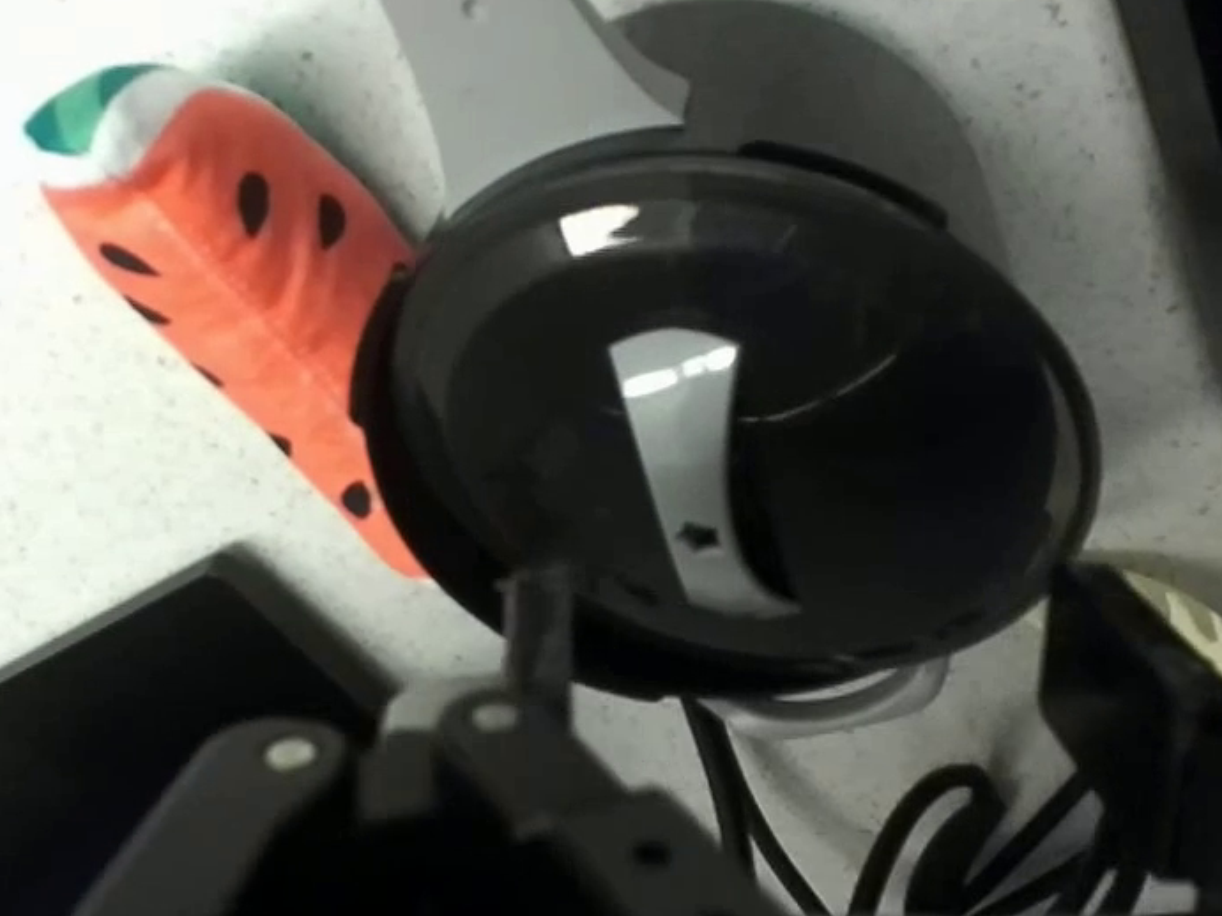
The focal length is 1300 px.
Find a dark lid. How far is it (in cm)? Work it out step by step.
Location: (725, 400)
Endpoints: (365, 424), (1090, 424)
Size in pixels = 1090 − 365 = 725 px
True size ≈ 11.1 cm
Distance from the camera = focal length × true size ÷ size in pixels = 1300 × 11.1 ÷ 725 = 19.9 cm
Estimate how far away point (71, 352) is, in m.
0.322
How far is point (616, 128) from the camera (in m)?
0.186
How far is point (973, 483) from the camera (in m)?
0.191
